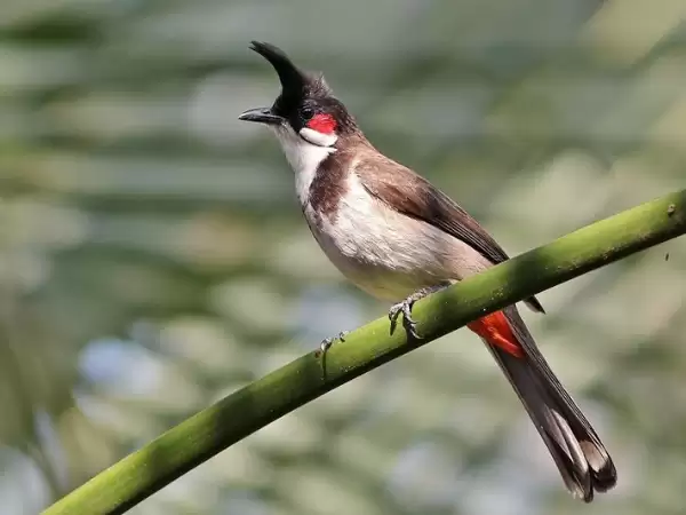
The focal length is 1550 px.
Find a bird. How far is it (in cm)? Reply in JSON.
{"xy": [414, 251], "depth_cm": 52.5}
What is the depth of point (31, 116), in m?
0.366
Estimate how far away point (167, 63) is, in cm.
37.3
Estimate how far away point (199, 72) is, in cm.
37.4
